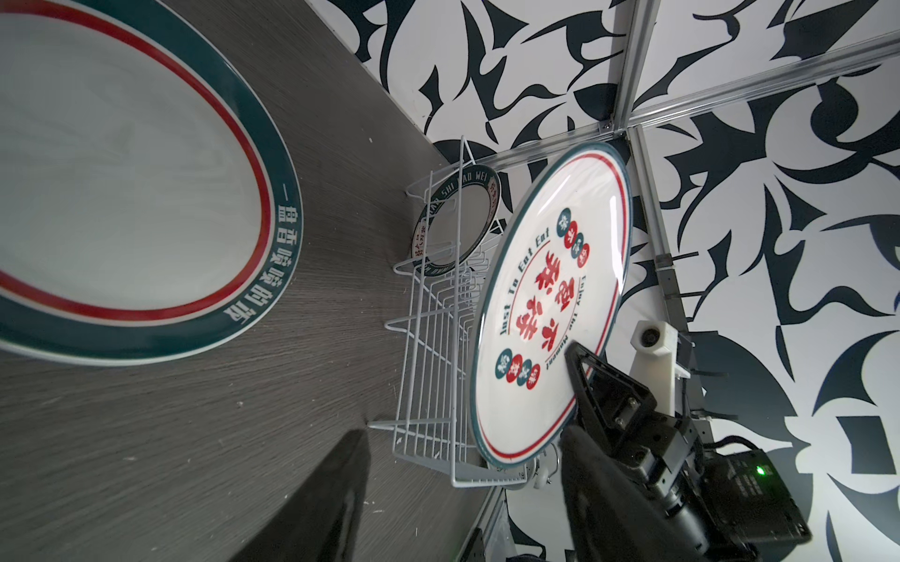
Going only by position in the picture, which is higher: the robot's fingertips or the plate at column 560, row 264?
the plate at column 560, row 264
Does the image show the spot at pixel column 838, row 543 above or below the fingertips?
below
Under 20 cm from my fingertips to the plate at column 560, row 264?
yes
